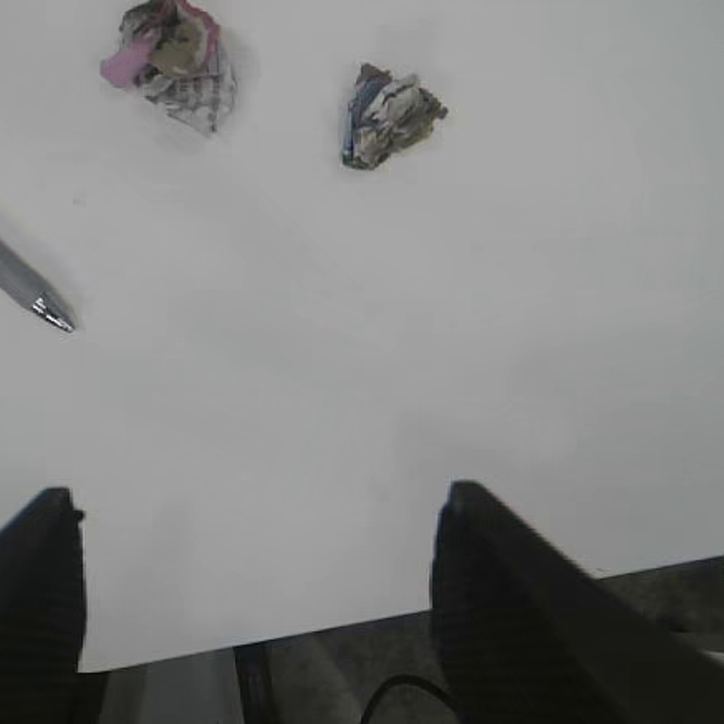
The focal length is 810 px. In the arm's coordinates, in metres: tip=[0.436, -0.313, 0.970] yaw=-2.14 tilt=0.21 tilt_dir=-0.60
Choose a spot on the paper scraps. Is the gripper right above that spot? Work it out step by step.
Paper scraps: pixel (173, 47)
Spot straight below the gripper: (241, 298)
Offset right in the image ~ -0.021 m
Offset up in the image ~ 0.085 m
Image right, in the arm's axes = (cos(yaw), sin(yaw)) = (cos(-2.14), sin(-2.14)) = (-0.539, -0.842)
Image up, in the arm's axes = (-sin(yaw), cos(yaw)) = (0.842, -0.539)
Move = offset right * image right + offset up * image up = -0.021 * (-0.539, -0.842) + 0.085 * (0.842, -0.539) = (0.083, -0.028) m
Goal = tip + move = (0.436, -0.313) + (0.083, -0.028) = (0.519, -0.341) m
Distance to move = sqrt(0.083**2 + (-0.028)**2) = 0.088 m
Lined up (within 0.02 m)? 0.088 >= 0.02, so no
